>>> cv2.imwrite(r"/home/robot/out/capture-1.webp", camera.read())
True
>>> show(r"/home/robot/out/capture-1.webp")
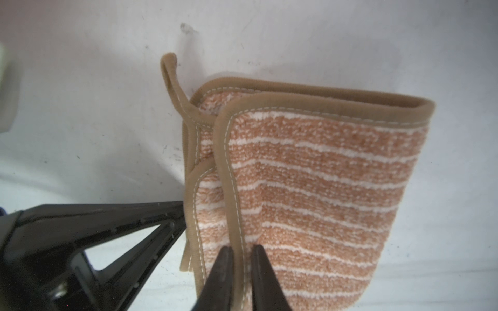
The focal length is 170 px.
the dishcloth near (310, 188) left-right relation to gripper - Right
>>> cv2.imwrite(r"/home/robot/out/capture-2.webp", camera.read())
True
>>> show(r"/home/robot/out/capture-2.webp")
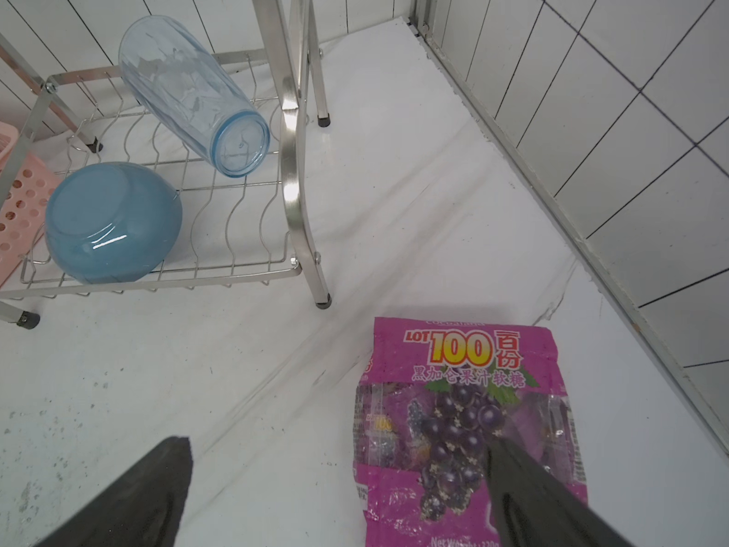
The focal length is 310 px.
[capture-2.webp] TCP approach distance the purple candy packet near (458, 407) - 8.4cm
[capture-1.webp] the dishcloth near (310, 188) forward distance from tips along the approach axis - 1.3cm
